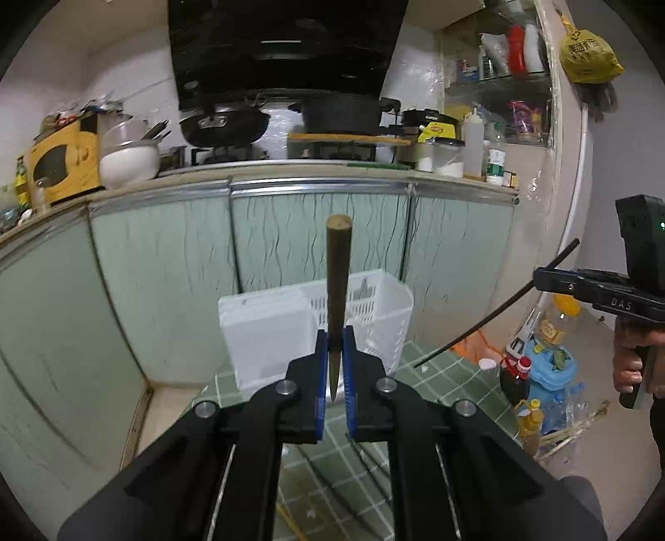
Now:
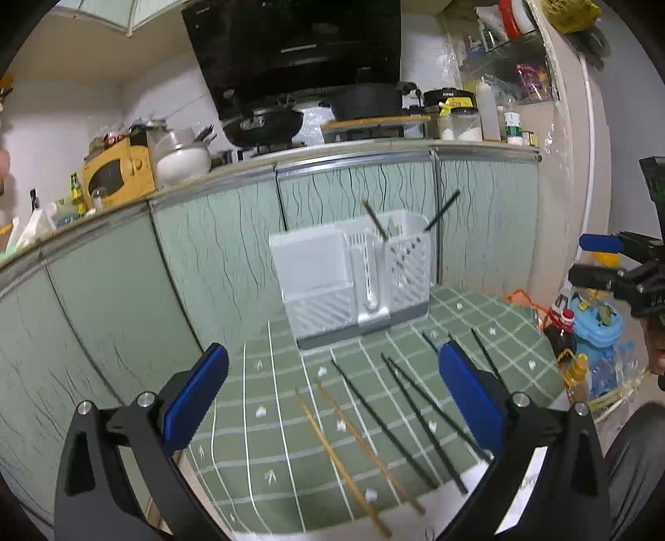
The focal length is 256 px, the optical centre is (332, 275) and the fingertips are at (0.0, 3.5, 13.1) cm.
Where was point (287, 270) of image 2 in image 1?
[241, 350]
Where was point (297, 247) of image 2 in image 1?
[254, 326]
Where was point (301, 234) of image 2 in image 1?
[259, 306]
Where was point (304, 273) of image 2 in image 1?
[260, 353]
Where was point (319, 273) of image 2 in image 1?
[278, 353]
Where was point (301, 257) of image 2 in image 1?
[258, 336]
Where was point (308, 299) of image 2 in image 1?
[265, 383]
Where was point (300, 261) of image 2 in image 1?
[257, 341]
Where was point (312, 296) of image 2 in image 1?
[270, 381]
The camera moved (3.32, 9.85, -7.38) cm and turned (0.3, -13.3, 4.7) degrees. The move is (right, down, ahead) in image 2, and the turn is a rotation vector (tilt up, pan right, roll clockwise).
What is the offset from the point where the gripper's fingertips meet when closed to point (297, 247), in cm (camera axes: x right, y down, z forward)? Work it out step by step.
Match in image 1: (254, 326)
Lens distortion: small
Corrected for the turn = (254, 326) rotated by (-0.3, 13.3, -4.7) degrees = (320, 329)
Parallax in y = 329 − 247 = 82 px
Pixels from centre = 329 − 275 = 54 px
Depth = (focal length × move down − pixels from centre × move ahead) ÷ parallax = (256 × 9.85 − 54 × (-7.38)) ÷ 82 = (2521.6 − (-398.52)) ÷ 82 = 2920.12 ÷ 82 = 35.6 cm
Right of the camera = (x − centre x) × depth ÷ focal length = (297 − 332) × 35.6 ÷ 256 = -4.9 cm
Down from the camera = (y − centre y) × depth ÷ focal length = (247 − 275) × 35.6 ÷ 256 = -3.9 cm
From the fingertips = (right, down, depth) − fingertips = (-4.9, -3.9, 35.6) − (0.0, 3.5, 13.1) = (-4.9, -7.4, 22.5) cm
Between the fingers? no
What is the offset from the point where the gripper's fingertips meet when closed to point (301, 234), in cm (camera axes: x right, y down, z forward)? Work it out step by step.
Match in image 1: (259, 306)
Lens distortion: small
Corrected for the turn = (259, 306) rotated by (-0.3, 13.3, -4.7) degrees = (323, 309)
Parallax in y = 309 − 234 = 75 px
Pixels from centre = 309 − 275 = 34 px
Depth = (focal length × move down − pixels from centre × move ahead) ÷ parallax = (256 × 9.85 − 34 × (-7.38)) ÷ 75 = (2521.6 − (-250.92)) ÷ 75 = 2772.52 ÷ 75 = 37.0 cm
Right of the camera = (x − centre x) × depth ÷ focal length = (301 − 332) × 37.0 ÷ 256 = -4.5 cm
Down from the camera = (y − centre y) × depth ÷ focal length = (234 − 275) × 37.0 ÷ 256 = -5.9 cm
From the fingertips = (right, down, depth) − fingertips = (-4.5, -5.9, 37.0) − (0.0, 3.5, 13.1) = (-4.5, -9.4, 23.9) cm
Between the fingers? no
